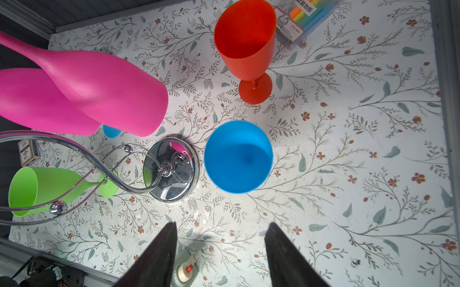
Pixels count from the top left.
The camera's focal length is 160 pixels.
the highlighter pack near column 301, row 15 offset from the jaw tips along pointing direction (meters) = 0.357
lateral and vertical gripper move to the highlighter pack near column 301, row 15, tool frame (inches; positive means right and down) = [+6.9, -6.1]
